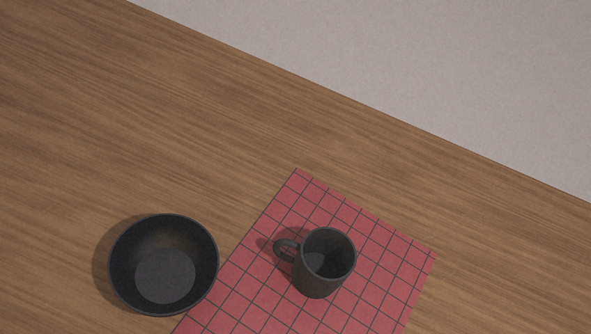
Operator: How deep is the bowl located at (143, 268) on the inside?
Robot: 4.8 cm
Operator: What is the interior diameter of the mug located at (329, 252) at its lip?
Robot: 7.0 cm
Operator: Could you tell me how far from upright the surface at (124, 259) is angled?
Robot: 36°
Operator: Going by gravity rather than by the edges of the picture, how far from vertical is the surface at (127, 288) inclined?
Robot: 41°
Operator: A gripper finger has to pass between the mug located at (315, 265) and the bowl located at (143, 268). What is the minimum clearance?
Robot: 7.5 cm
